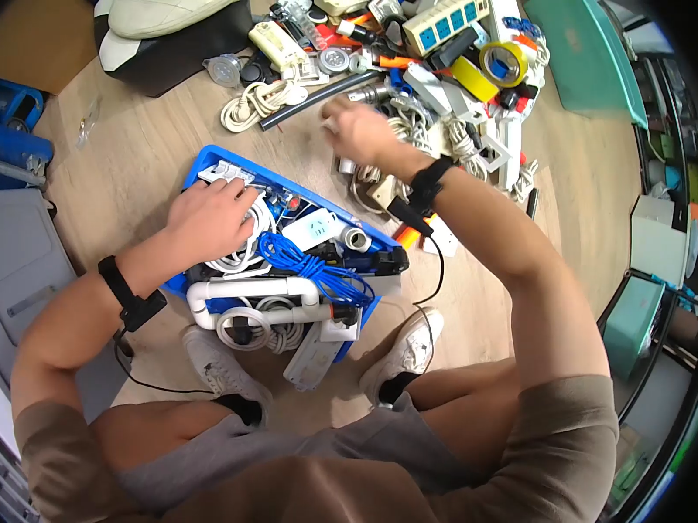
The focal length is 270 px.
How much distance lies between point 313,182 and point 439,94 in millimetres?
316

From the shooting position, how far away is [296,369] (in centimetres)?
47.5

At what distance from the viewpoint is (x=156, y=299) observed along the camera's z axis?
0.899 ft

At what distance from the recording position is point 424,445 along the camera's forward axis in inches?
10.68

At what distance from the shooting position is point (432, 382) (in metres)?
0.350

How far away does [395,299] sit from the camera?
0.652 metres

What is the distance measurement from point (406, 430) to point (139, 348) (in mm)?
649

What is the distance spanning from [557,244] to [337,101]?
35.37 inches

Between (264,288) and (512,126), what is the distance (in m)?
0.639

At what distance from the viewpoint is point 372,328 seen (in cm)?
66.4

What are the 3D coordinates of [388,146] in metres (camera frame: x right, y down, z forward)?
(0.057, -0.156, 0.339)

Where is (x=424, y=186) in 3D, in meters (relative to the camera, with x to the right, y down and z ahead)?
(0.094, -0.092, 0.312)

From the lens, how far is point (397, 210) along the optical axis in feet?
1.138

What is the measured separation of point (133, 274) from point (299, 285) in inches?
9.99

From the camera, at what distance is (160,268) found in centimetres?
24.6

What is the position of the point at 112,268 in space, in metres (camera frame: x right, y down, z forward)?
(-0.253, 0.007, 0.205)

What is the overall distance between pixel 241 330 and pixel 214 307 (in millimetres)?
81

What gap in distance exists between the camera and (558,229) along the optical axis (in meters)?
0.751
